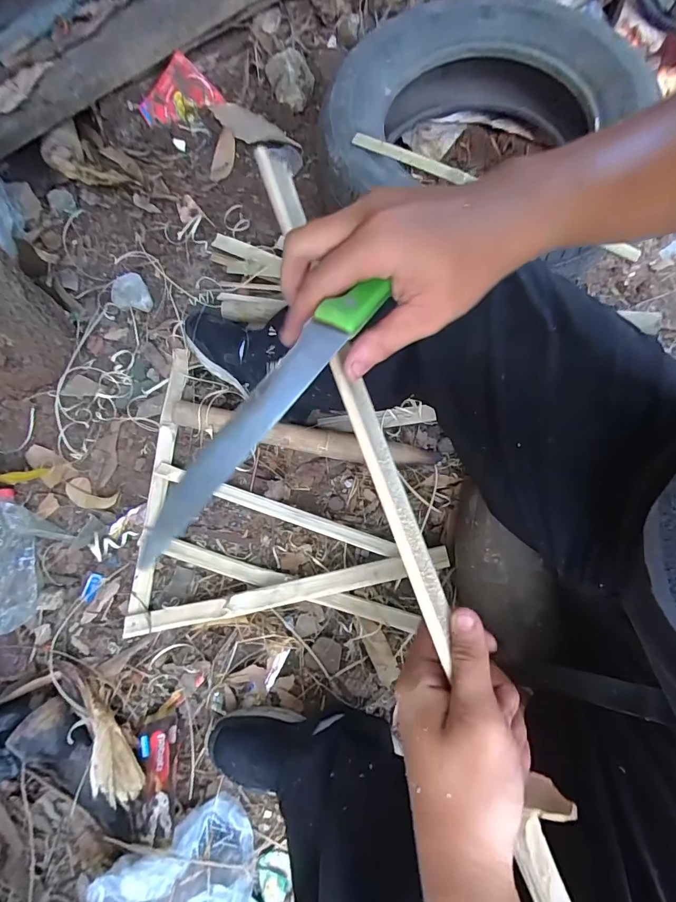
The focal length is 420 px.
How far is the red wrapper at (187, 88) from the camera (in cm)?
94.6
